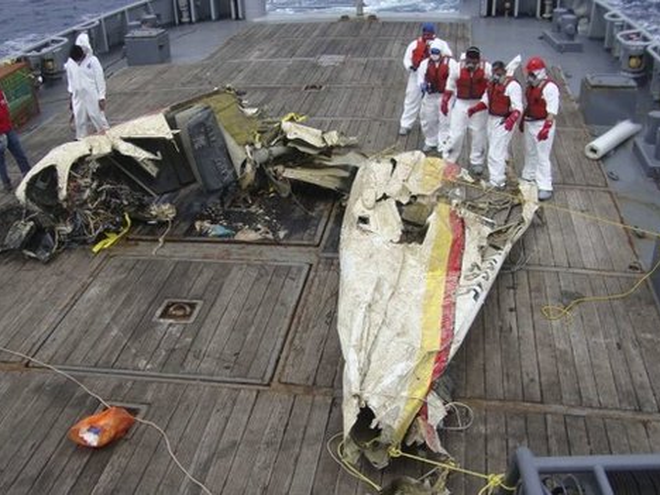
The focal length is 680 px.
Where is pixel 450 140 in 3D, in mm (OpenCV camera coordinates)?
(1558, -1388, 8850)

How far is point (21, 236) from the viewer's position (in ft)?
24.0

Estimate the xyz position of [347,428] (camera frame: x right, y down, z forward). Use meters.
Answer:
(0.11, 1.18, 4.43)

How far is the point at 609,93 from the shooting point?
10.1 meters

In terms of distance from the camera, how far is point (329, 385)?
532 cm

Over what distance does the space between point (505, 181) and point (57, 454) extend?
594cm

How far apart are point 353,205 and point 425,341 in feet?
7.44

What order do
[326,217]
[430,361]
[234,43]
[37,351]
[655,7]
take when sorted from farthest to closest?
[655,7] > [234,43] > [326,217] > [37,351] > [430,361]

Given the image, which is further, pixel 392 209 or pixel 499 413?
pixel 392 209

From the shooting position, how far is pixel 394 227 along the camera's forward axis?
6353mm

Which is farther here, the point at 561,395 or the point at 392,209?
the point at 392,209

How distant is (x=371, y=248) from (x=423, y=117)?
4227mm

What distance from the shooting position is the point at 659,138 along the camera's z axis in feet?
28.6

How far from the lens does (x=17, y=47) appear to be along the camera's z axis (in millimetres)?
29628

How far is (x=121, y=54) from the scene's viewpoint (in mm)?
16003

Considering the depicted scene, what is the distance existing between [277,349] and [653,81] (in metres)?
8.62

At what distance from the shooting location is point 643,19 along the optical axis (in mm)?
33090

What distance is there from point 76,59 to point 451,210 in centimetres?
618

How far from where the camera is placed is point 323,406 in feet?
16.7

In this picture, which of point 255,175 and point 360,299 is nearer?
point 360,299

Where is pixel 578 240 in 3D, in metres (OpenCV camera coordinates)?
(2.63, -0.07, 7.29)

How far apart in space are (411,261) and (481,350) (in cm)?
93

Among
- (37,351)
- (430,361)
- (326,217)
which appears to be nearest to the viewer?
(430,361)
